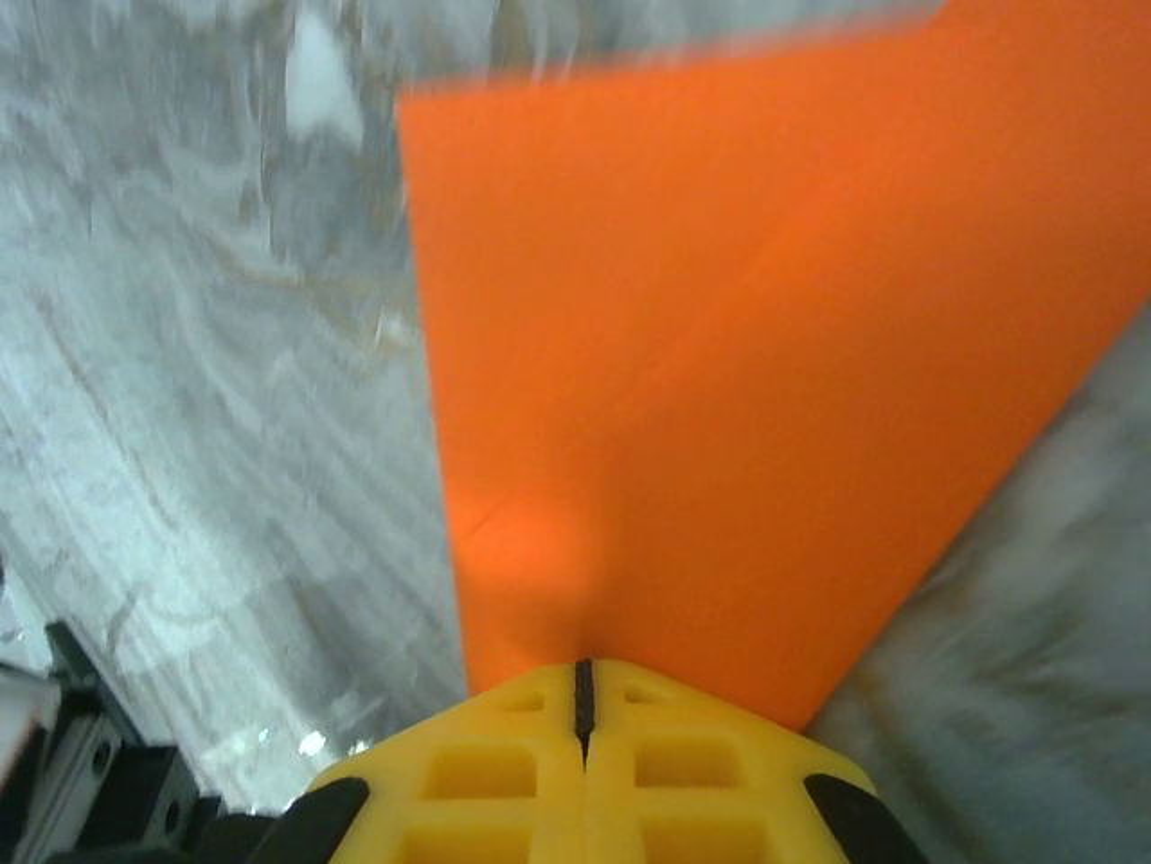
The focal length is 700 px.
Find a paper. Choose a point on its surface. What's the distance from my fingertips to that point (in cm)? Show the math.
Where the fingertips would meet: pixel (585, 699), depth: about 9.3 cm
Paper: pixel (720, 360), depth: about 7.0 cm
Ahead = object depth - fingertip depth = 7.0 - 9.3 = -2.3 cm
Right of the fingertips: about 1.3 cm
Down from the fingertips: about -4.3 cm
Distance = sqrt(ahead^2 + right^2 + down^2) = sqrt((-2.3)^2 + 1.3^2 + (-4.3)^2) = 5.0 cm
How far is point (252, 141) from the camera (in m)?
0.12
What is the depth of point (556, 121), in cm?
7.4
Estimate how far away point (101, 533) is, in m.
0.29
